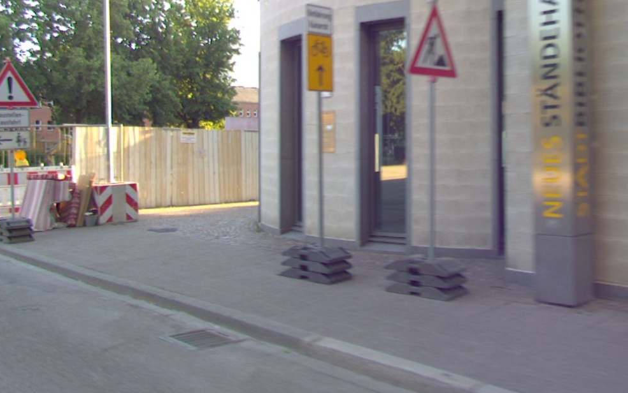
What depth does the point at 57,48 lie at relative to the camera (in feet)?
173

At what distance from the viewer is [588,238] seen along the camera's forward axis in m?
5.66

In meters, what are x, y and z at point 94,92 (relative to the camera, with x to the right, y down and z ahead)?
(-16.64, -7.79, 50.25)

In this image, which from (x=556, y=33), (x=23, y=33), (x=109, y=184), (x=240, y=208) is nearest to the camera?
(x=556, y=33)

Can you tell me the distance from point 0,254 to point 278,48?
5276 millimetres

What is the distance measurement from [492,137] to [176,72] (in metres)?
68.7

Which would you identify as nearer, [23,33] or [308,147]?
[308,147]

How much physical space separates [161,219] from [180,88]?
59.0 metres

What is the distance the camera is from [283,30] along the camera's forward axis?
32.8 feet

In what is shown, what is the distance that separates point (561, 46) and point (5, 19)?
4573cm

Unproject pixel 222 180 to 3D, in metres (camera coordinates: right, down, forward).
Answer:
(-2.48, -0.46, 18.02)

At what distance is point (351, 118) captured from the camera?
8.85 m

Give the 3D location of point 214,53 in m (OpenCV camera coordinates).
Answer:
(-10.98, -15.54, 71.40)

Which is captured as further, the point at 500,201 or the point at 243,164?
the point at 243,164

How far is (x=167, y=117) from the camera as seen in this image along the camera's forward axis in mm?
61129

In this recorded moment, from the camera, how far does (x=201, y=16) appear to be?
69.6 m

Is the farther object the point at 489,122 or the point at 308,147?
the point at 308,147

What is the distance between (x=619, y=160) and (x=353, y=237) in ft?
13.3

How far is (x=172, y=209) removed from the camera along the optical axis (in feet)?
55.7

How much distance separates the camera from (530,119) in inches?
248

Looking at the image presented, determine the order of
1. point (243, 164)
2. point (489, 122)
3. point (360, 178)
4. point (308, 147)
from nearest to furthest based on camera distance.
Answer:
point (489, 122), point (360, 178), point (308, 147), point (243, 164)

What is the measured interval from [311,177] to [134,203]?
16.9ft

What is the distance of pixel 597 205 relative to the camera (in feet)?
18.9
